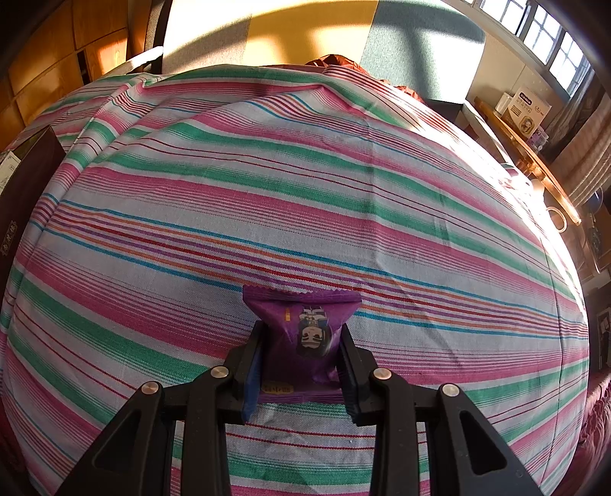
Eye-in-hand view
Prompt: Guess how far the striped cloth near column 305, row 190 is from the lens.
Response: ~16.6 cm

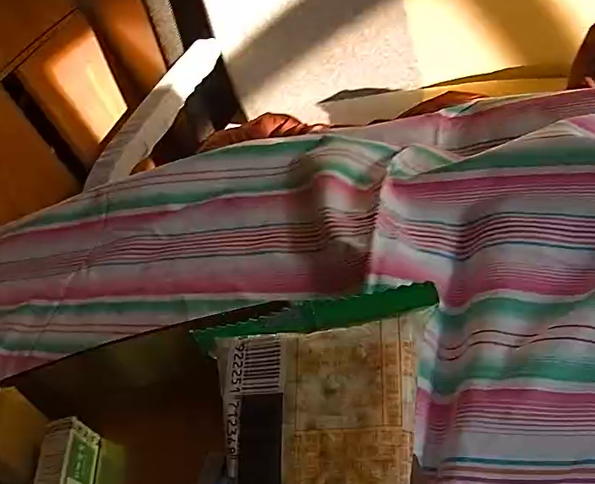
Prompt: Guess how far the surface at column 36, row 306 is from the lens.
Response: ~51.7 cm

